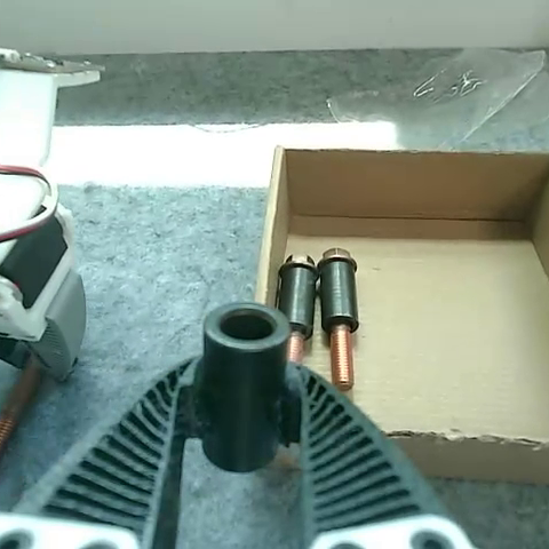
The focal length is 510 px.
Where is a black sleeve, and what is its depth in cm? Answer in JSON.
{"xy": [240, 376], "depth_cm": 10.1}
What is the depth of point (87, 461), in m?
0.08
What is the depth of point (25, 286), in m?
0.17
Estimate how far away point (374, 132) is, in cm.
36.2
